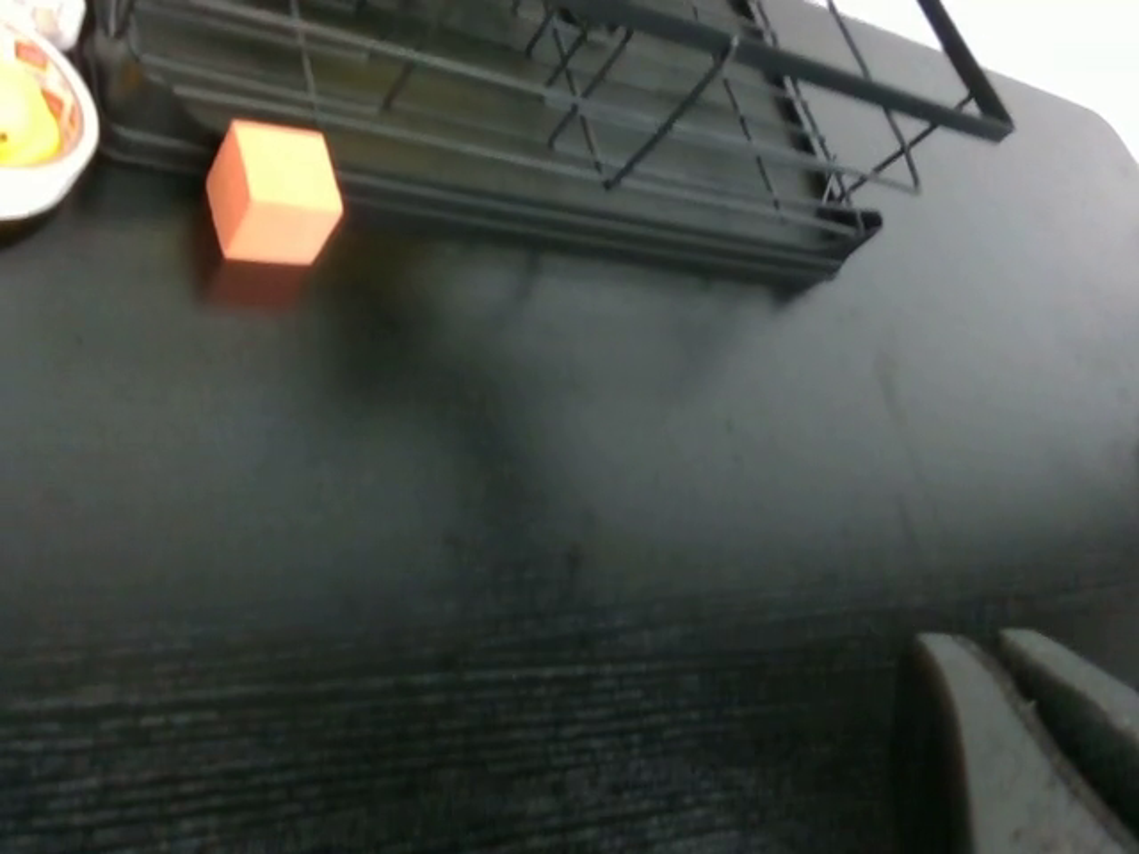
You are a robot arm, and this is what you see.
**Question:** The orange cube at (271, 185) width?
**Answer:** ~0.057 m

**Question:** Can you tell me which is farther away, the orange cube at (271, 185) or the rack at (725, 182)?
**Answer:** the rack

